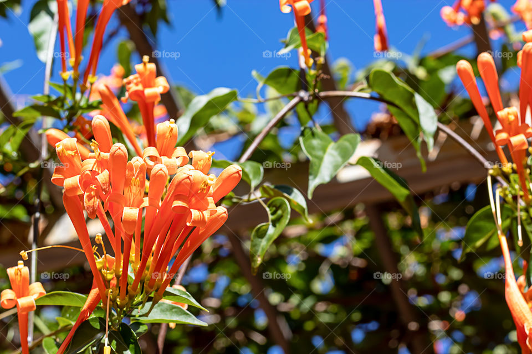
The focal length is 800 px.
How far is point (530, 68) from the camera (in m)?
0.371
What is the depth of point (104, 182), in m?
0.308
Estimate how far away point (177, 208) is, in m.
0.306
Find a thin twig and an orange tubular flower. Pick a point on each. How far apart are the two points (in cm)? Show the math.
Thin twig: at (269, 128), depth: about 42.1 cm
Orange tubular flower: at (477, 100), depth: about 38.1 cm
Difference across the image: about 10.0 cm
Depth difference = 42.1 - 38.1 = 4.0 cm
Distance = sqrt(difference across the image^2 + depth difference^2) = sqrt(10.0^2 + 4.0^2) = 10.8 cm
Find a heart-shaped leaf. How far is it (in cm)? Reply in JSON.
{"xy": [407, 109], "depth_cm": 42.2}
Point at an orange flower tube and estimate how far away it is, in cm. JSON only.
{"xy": [83, 237], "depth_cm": 32.2}
